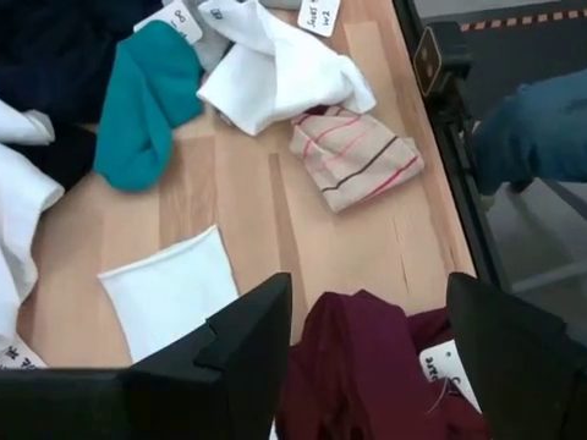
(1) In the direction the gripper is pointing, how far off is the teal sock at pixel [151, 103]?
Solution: 23.8 cm
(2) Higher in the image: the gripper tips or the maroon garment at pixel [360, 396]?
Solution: the gripper tips
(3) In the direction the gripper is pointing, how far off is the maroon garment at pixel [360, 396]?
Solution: 7.8 cm
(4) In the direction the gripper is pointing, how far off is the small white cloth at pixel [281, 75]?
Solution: 22.5 cm
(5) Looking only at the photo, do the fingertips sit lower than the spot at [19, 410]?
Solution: no
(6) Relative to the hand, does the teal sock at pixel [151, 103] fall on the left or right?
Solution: left
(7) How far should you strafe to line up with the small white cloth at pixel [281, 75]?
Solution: left by 4.8 cm
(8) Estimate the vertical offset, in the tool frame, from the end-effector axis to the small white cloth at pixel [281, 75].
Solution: up by 5.9 cm
